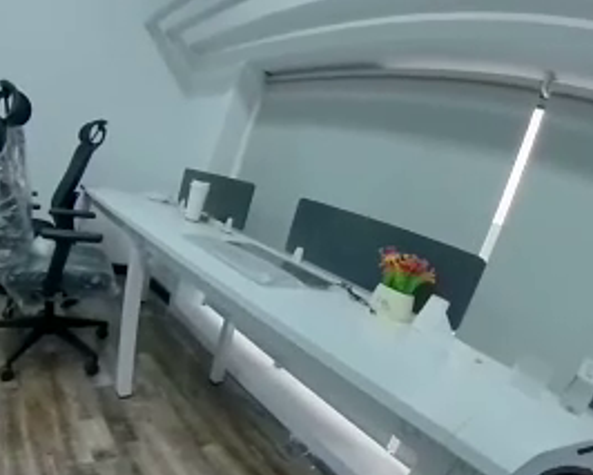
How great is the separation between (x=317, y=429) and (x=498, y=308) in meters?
0.92

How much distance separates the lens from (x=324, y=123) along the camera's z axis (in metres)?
1.91

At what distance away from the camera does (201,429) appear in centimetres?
121.8

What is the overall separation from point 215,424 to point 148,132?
2.31 metres

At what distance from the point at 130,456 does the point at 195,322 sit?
1.25 meters

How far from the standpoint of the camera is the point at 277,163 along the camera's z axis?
2.12 m

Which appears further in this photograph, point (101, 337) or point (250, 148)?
point (250, 148)

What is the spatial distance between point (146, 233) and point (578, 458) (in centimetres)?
117.5

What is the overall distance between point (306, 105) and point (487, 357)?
5.645 ft

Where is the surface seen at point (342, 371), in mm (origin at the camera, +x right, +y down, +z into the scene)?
(68, 198, 471)

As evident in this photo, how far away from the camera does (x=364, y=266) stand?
114.4 cm

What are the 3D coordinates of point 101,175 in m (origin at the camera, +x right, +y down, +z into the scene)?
(-1.480, -0.538, 2.525)

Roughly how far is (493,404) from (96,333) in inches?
76.13

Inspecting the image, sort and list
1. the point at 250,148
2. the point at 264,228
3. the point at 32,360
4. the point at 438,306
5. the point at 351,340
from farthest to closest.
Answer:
the point at 250,148 → the point at 264,228 → the point at 32,360 → the point at 438,306 → the point at 351,340

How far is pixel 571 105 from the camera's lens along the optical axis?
40.82 inches

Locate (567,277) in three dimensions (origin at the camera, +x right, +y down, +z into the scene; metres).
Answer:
(0.899, 0.079, 0.931)

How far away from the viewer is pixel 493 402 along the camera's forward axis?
19.57 inches

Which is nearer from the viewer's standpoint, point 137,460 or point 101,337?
point 137,460

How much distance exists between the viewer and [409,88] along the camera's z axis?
155.9 centimetres

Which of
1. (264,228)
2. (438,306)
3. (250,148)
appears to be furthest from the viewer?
(250,148)

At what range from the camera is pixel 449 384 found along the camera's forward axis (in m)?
0.52

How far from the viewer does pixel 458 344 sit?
83.9 centimetres

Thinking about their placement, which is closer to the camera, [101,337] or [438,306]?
[438,306]
